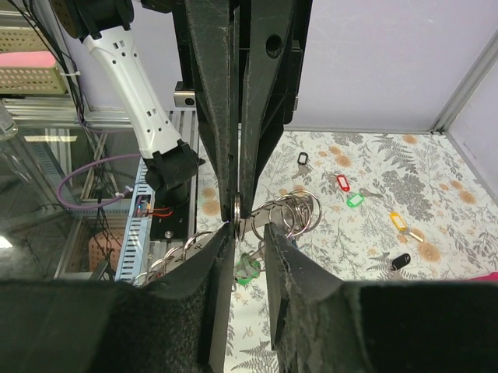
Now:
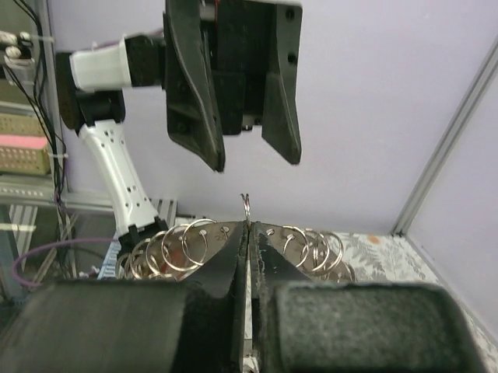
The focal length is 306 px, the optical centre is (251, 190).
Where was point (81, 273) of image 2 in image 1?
[117, 193]
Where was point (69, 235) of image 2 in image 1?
[103, 154]
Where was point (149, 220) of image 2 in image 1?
[172, 144]
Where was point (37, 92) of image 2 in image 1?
[27, 1]
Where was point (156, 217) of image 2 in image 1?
[179, 141]
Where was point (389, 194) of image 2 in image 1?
[433, 86]
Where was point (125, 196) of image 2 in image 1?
[146, 120]
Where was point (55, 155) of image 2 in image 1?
[67, 73]
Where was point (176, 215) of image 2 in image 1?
[199, 130]
